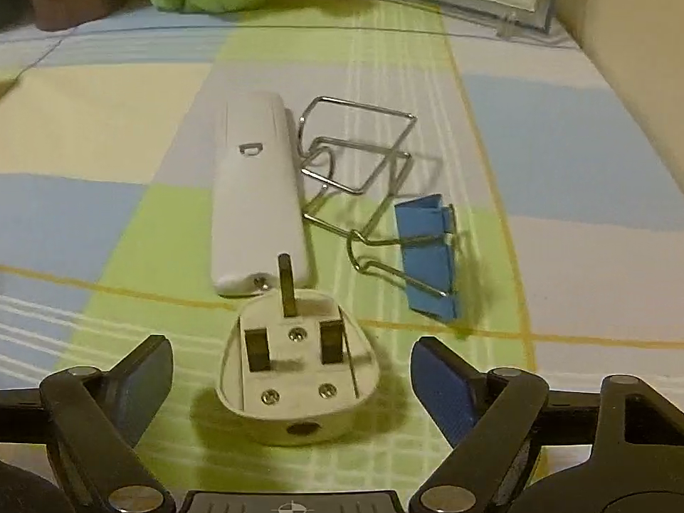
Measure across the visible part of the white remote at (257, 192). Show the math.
Actual size: about 3.9 cm
Edge pixels: (212, 197), (298, 188)
Size in pixels = sqrt((298 - 212)^2 + (197 - 188)^2) = 86 px
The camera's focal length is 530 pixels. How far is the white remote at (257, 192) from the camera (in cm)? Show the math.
Depth = focal length * actual size / size in pixels = 530 * 3.9 / 86 = 24.0 cm
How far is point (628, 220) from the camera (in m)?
0.224
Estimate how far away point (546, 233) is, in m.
0.222
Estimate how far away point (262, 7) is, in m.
0.449
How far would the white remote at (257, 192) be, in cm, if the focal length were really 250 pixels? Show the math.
Depth = focal length * actual size / size in pixels = 250 * 3.9 / 86 = 11.3 cm
